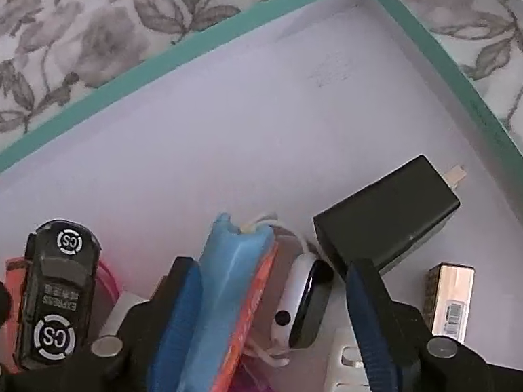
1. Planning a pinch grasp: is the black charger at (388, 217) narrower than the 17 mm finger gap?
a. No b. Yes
a.
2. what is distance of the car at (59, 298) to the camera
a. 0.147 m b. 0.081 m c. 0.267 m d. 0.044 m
a.
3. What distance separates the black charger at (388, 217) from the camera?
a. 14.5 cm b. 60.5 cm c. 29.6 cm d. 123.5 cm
a.
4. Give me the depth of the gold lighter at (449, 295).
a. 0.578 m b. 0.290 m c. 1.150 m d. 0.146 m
d.
